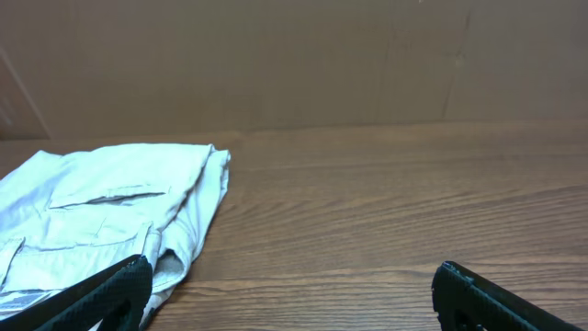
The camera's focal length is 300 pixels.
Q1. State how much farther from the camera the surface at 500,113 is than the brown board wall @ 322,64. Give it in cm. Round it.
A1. Approx. 8 cm

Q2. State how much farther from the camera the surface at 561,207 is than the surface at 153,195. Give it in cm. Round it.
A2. Approx. 5 cm

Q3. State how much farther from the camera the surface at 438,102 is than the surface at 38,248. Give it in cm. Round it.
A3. Approx. 33 cm

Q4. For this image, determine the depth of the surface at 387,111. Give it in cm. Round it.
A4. Approx. 62 cm

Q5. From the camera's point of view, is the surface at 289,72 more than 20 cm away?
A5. Yes

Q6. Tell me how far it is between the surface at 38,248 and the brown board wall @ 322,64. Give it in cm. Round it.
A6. Approx. 48 cm

